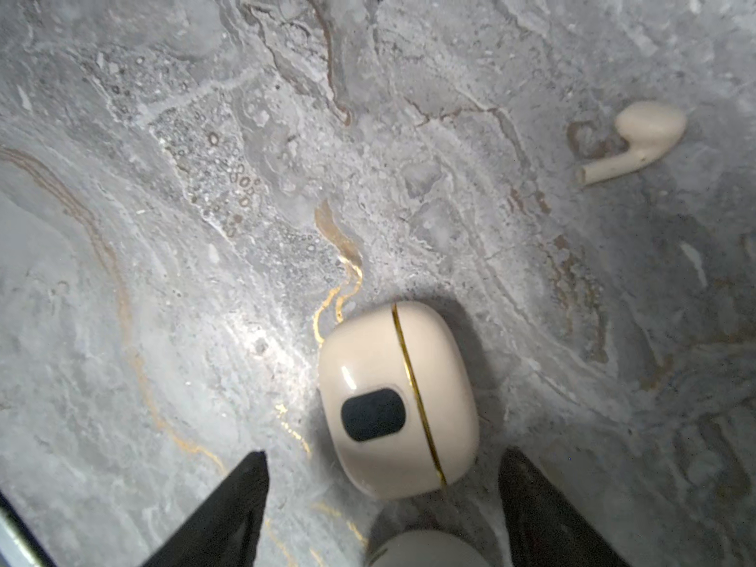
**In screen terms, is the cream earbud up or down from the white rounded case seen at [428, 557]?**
up

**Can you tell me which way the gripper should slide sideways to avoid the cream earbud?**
left

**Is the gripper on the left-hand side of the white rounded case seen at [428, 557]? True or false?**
true

